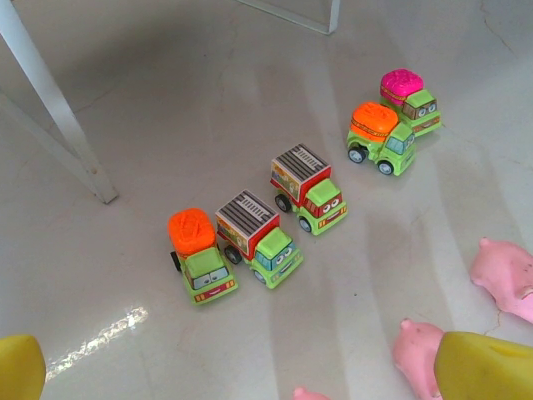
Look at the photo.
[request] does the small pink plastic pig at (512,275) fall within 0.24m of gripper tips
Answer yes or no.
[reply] yes
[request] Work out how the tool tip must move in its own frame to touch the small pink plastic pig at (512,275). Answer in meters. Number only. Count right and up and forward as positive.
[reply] [0.146, -0.050, 0.102]
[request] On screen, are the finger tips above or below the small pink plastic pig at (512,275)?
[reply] below
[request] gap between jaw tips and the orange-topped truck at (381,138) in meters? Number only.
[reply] 0.221
